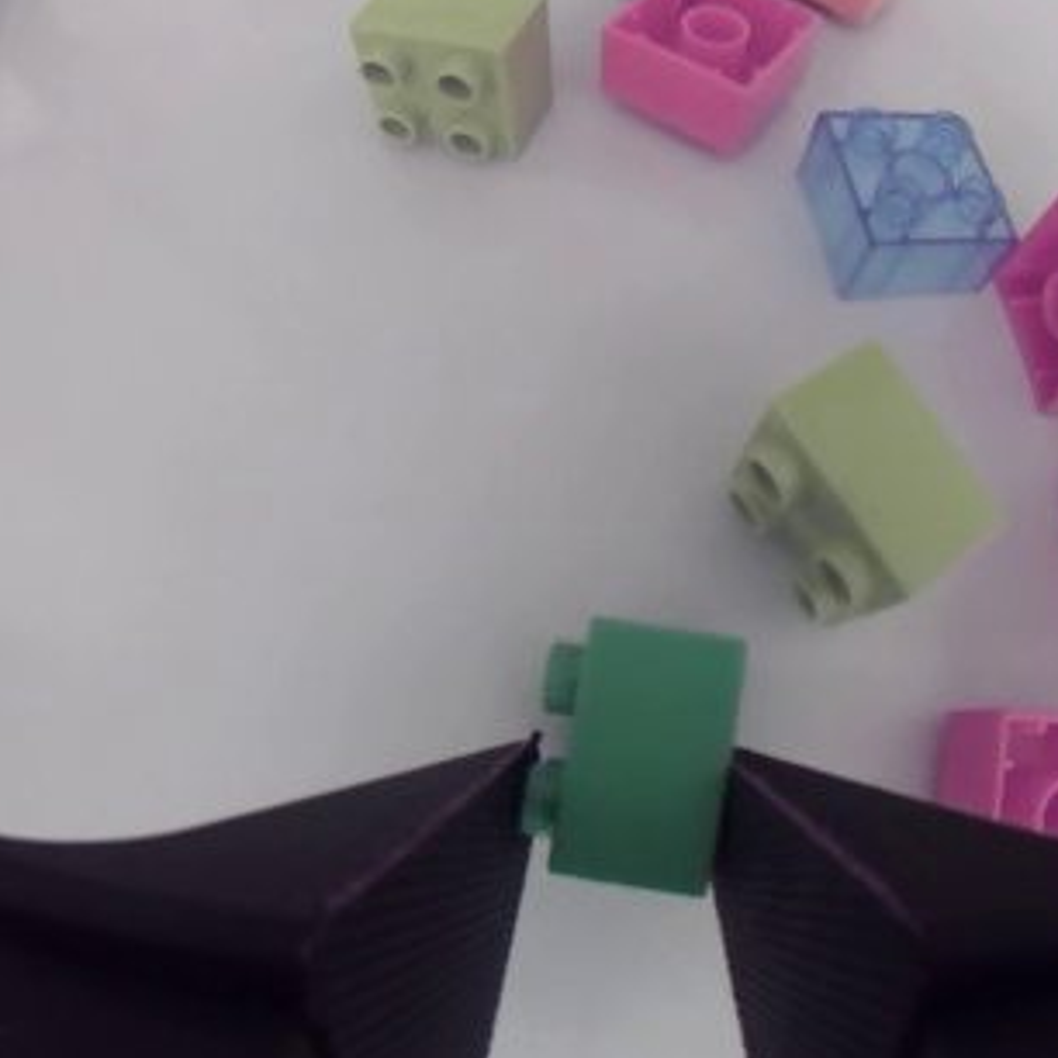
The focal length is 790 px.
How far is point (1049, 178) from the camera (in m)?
0.147
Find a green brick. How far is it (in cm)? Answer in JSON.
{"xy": [655, 703], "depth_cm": 9.5}
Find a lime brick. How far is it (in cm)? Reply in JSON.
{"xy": [869, 485], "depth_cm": 9.8}
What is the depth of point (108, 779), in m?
0.114
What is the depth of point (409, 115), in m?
0.129
